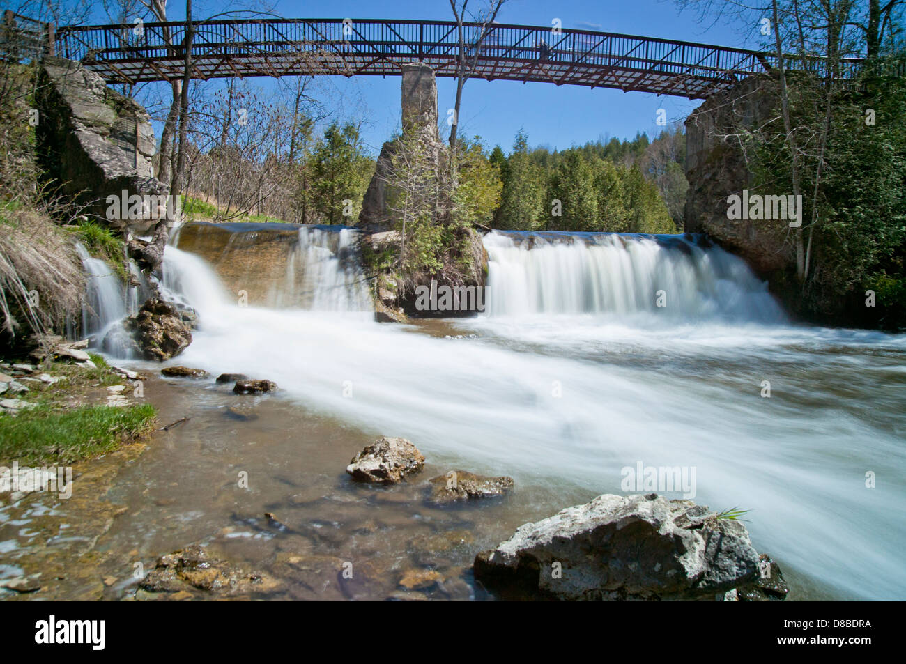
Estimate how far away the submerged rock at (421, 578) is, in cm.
312.1
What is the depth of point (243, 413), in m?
6.078
